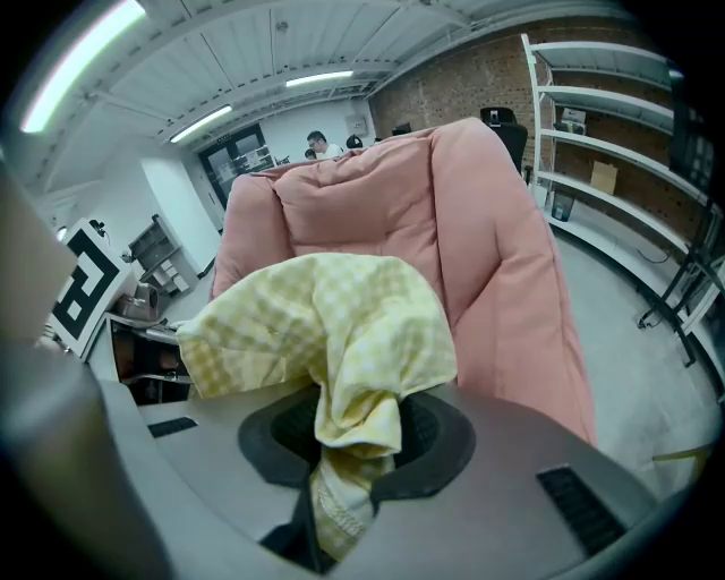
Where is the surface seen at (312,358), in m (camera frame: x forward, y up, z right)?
(0.089, -0.040, -0.028)

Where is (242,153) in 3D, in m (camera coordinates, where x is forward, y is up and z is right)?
(3.183, 3.433, -3.046)

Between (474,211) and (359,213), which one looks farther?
(359,213)

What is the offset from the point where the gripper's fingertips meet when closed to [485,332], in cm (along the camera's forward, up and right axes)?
(11.6, -1.6, 19.5)

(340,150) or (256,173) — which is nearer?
(256,173)

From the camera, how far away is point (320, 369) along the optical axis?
0.291 feet

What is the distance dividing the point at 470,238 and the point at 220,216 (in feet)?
18.48

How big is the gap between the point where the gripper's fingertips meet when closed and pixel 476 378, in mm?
226

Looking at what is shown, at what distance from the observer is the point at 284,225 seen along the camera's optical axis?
1.263ft

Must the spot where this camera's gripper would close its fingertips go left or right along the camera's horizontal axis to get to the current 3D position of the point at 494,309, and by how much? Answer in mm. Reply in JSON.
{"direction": "right", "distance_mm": 204}

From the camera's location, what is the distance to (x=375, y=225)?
352mm

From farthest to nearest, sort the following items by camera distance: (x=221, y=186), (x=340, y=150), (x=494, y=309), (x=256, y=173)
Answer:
(x=221, y=186), (x=340, y=150), (x=256, y=173), (x=494, y=309)

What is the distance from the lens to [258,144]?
10.437 feet

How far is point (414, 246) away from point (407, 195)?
105mm

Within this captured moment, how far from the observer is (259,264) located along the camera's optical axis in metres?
0.34

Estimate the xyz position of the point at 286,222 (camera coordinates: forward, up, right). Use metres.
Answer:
(0.380, 0.156, -0.183)

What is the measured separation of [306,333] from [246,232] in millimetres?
365

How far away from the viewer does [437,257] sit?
325mm

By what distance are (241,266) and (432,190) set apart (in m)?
0.43

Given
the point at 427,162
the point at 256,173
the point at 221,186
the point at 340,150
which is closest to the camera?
the point at 427,162

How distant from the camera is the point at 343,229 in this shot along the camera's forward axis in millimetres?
363

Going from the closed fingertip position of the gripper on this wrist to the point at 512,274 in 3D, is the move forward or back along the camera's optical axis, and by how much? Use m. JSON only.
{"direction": "forward", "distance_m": 0.094}

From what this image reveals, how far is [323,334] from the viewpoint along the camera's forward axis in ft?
0.28

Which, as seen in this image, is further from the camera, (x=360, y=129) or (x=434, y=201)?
(x=360, y=129)

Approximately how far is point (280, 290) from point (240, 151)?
5.55 m

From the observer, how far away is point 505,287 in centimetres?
20.6

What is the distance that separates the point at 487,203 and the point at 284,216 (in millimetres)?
415
